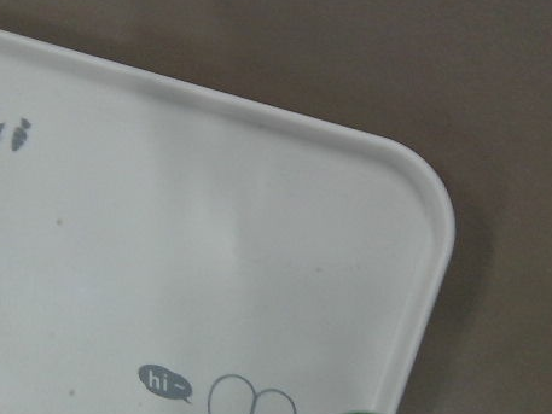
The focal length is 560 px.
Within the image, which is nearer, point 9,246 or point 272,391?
point 272,391

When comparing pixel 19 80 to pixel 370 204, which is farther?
pixel 19 80

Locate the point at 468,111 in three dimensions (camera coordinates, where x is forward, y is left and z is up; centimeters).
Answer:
(20.1, -6.9, 3.4)

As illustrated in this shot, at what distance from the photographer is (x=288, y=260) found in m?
0.232

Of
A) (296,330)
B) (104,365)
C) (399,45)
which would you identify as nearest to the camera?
(399,45)

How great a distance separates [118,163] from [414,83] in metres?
0.130

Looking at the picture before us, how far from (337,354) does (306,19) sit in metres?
0.135

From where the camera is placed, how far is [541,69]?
0.191m

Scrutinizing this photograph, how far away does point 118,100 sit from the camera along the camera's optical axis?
0.793 ft

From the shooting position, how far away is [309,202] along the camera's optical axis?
0.224 m

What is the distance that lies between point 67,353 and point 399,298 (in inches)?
6.65

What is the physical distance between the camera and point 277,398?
248 mm

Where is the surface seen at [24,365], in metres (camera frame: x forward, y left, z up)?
(0.290, 0.130, -0.082)

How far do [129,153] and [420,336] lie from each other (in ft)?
0.472

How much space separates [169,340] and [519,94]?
18.1 centimetres

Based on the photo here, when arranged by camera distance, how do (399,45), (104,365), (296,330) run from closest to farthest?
1. (399,45)
2. (296,330)
3. (104,365)

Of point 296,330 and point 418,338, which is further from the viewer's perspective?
point 296,330

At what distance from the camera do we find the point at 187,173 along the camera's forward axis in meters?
0.239

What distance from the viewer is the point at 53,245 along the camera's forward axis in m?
0.268

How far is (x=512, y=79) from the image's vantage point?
7.64 inches

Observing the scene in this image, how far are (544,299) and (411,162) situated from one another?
0.073 metres

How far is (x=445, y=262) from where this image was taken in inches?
7.96

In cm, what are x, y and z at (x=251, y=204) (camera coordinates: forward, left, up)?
(23.2, 1.0, 0.1)
